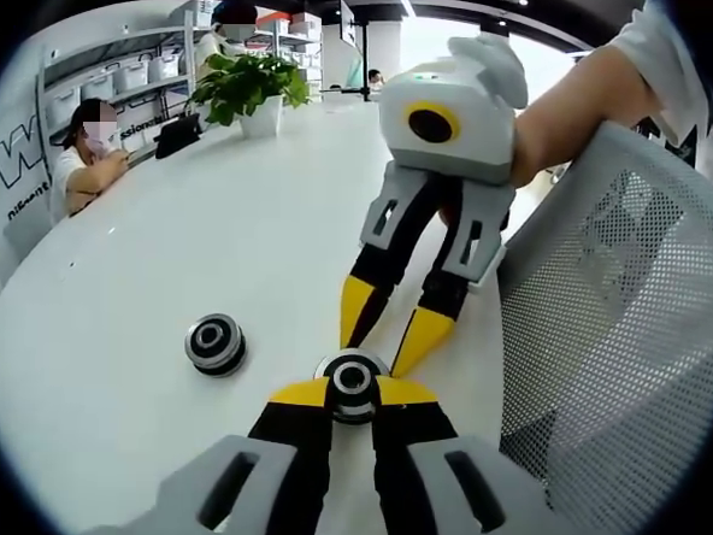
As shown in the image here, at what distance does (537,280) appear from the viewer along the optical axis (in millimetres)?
184

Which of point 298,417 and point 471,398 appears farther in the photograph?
point 471,398

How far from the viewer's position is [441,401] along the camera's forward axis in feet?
0.43

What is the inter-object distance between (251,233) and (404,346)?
20.8cm

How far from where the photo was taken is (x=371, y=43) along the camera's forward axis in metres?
3.66

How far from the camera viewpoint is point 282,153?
50.1 centimetres

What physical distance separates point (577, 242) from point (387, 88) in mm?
188

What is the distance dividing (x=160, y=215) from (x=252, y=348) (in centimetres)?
32.3

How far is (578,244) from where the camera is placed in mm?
149

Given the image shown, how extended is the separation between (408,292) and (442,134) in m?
0.12

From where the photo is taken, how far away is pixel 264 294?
0.20 meters

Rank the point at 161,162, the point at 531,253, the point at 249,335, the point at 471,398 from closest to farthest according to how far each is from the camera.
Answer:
the point at 471,398 < the point at 249,335 < the point at 531,253 < the point at 161,162

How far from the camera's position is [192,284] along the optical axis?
0.661ft

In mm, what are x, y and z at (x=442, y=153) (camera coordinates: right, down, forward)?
(45, -60, 120)

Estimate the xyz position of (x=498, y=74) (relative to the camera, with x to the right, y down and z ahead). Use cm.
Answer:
(6.7, -9.3, 8.1)

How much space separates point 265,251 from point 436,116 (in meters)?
0.19

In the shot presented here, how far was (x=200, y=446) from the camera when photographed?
0.10 meters

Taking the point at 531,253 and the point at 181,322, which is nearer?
the point at 181,322

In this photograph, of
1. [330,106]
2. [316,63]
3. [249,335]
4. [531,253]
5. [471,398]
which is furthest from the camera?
[316,63]

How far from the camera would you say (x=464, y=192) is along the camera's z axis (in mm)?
133

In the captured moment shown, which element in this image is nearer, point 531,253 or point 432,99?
point 432,99

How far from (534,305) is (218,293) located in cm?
26.7

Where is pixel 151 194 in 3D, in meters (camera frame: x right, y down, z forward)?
(-0.443, -0.153, 0.398)
